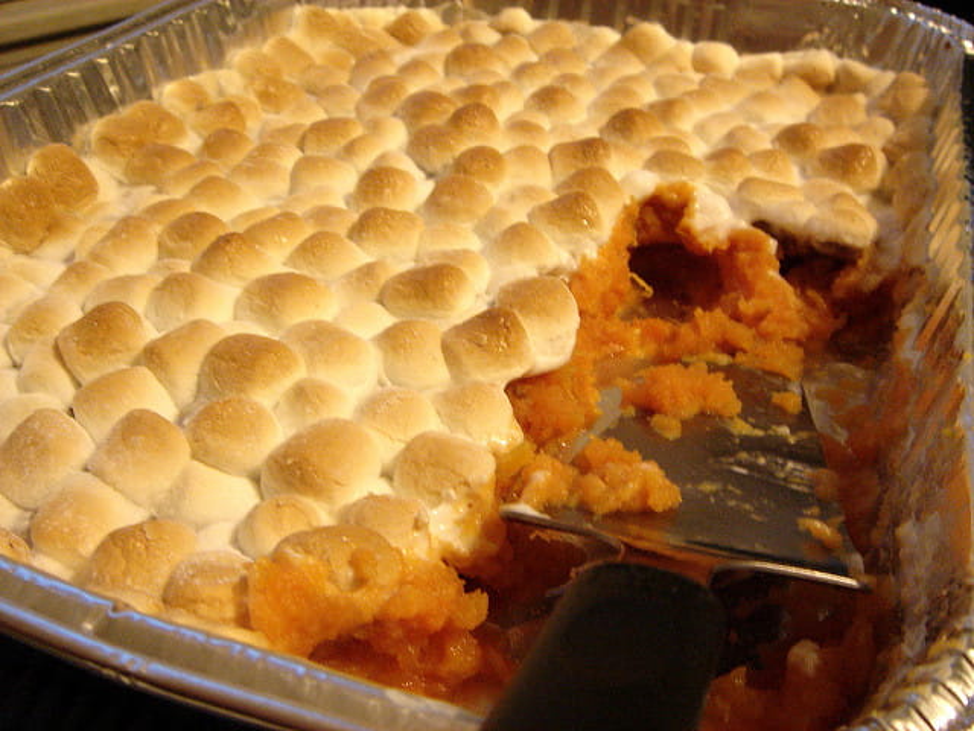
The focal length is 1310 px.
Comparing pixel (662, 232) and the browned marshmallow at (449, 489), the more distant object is pixel (662, 232).
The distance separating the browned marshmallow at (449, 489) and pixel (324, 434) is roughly 2.5cm.
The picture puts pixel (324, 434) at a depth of 24.3cm.
